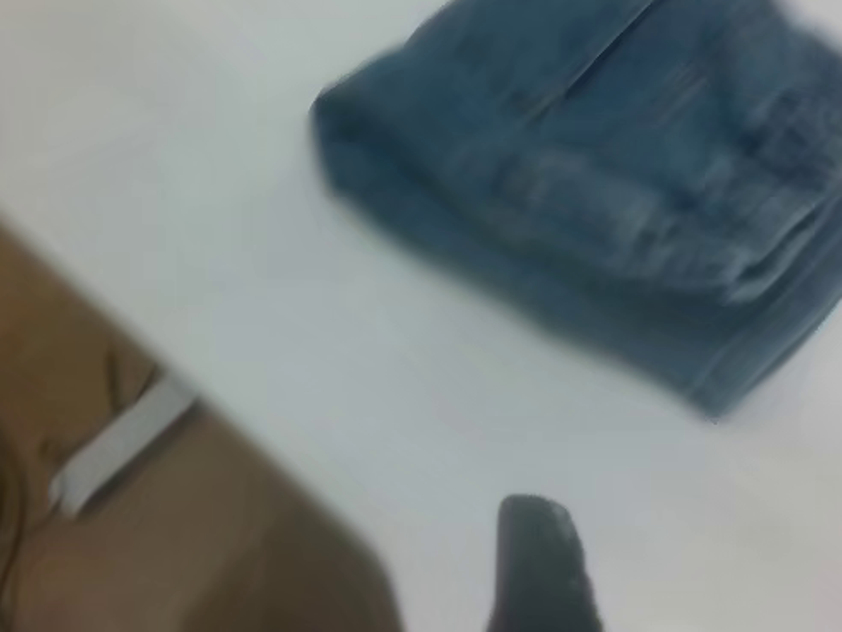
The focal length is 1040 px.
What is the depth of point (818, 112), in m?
0.525
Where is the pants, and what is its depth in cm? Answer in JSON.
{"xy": [634, 158], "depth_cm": 52.2}
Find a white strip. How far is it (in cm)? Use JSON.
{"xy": [122, 442], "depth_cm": 125.3}
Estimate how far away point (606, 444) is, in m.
0.462
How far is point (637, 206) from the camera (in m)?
0.470
